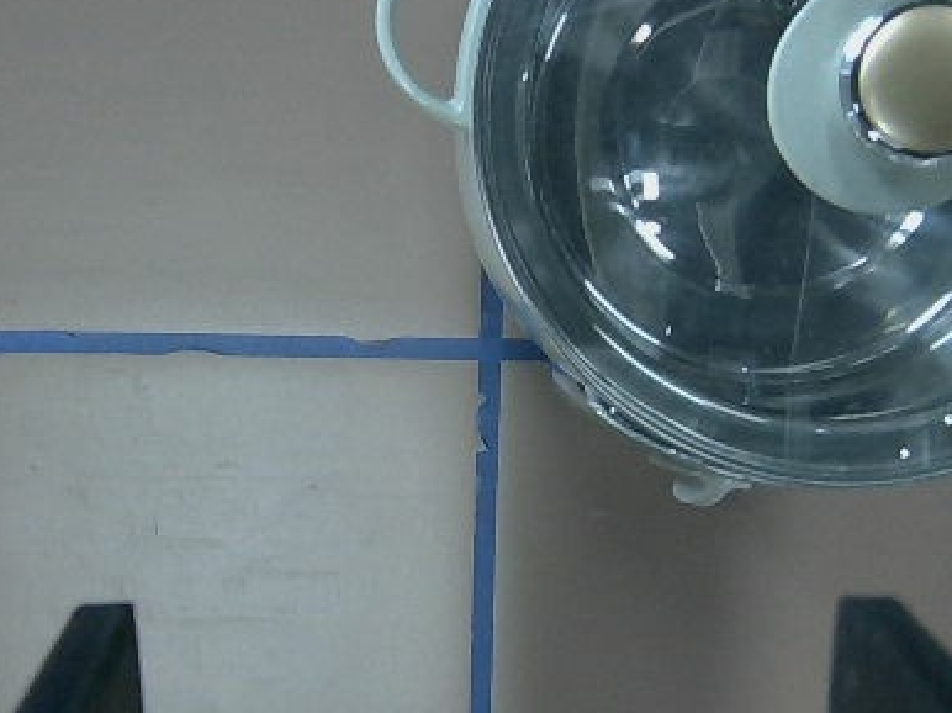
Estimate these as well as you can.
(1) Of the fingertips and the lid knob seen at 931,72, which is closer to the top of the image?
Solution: the lid knob seen at 931,72
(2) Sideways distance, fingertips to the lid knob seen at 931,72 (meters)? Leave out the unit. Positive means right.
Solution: 0.122
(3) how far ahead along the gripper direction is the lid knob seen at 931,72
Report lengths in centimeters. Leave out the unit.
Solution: 16.1
